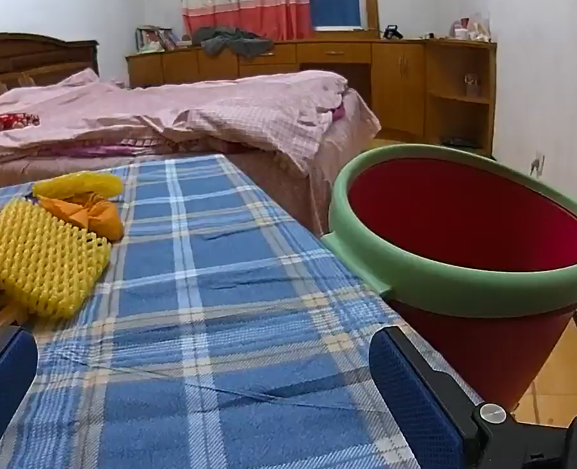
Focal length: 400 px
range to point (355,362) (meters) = 0.172
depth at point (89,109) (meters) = 1.697
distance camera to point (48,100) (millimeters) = 1968
